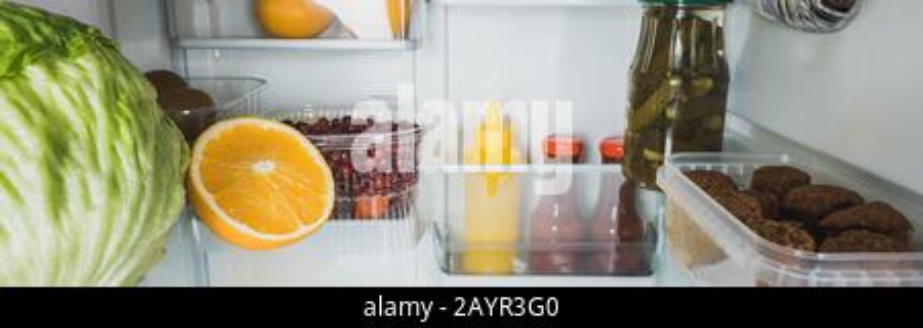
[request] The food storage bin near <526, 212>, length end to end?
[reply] Around 19.2 cm, longest side.
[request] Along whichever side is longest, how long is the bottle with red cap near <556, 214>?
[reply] It measures roughly 11.4 cm.
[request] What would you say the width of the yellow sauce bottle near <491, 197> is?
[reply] 4.3 cm, roughly.
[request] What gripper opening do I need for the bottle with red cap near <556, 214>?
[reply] Just about 4.1 cm.
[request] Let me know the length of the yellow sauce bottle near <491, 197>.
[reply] Somewhere around 13.7 cm.
